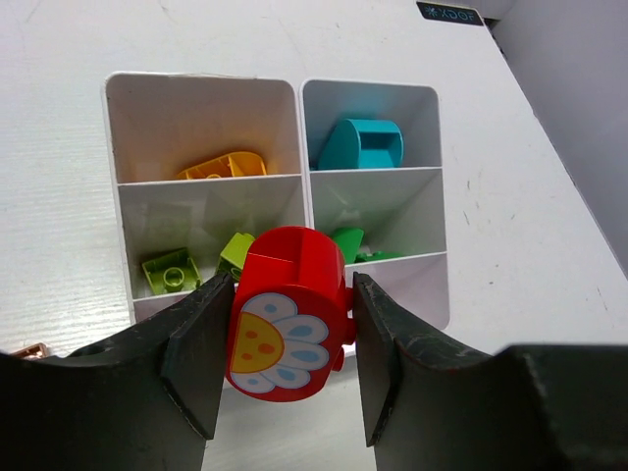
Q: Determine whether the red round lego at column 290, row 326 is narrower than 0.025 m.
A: No
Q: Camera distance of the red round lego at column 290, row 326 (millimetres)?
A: Approx. 124 mm
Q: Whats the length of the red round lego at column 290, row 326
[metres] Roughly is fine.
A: Approx. 0.07 m
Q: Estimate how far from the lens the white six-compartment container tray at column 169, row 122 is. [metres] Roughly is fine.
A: Approx. 0.21 m
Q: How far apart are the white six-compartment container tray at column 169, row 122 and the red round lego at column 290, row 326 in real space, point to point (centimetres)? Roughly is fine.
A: Approx. 15 cm
